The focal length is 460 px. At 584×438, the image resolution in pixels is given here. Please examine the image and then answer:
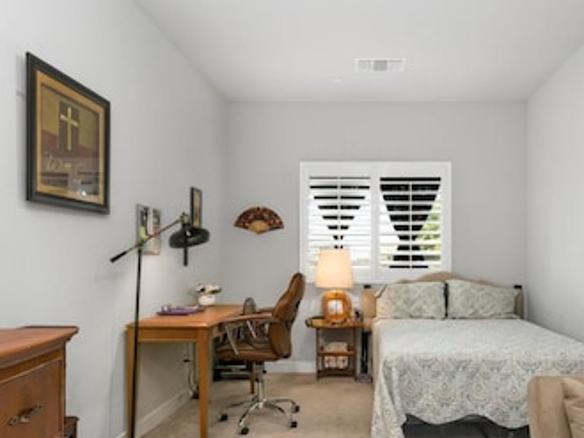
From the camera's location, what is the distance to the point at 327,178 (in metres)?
5.12

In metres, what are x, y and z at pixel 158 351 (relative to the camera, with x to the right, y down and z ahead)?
(-0.96, 1.01, 3.52)

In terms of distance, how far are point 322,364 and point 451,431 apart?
184cm

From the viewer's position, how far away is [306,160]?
5.19 metres

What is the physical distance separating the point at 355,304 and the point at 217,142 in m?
2.23

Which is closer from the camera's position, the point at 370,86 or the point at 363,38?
the point at 363,38

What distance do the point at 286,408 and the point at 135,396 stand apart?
1294mm

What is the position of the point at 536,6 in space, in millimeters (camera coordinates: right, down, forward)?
(1685, -1440, 3096)

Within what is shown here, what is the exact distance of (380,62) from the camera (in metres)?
4.12

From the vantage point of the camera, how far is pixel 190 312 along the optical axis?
3.41m

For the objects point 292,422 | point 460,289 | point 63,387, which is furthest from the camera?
point 460,289

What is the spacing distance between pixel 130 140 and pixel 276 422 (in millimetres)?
2207

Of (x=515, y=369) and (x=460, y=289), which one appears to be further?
(x=460, y=289)

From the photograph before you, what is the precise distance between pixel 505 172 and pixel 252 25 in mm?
3011

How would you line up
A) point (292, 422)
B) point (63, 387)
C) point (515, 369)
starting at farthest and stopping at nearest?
point (292, 422) → point (515, 369) → point (63, 387)

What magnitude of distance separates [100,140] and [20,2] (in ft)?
2.38

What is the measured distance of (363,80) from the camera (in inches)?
178

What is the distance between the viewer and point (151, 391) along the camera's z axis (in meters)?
3.38

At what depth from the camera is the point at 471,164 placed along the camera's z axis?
491cm

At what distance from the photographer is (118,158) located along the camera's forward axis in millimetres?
3100

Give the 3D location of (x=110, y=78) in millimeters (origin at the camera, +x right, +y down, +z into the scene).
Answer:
(-1054, -822, 3081)

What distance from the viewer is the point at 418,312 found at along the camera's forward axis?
428cm
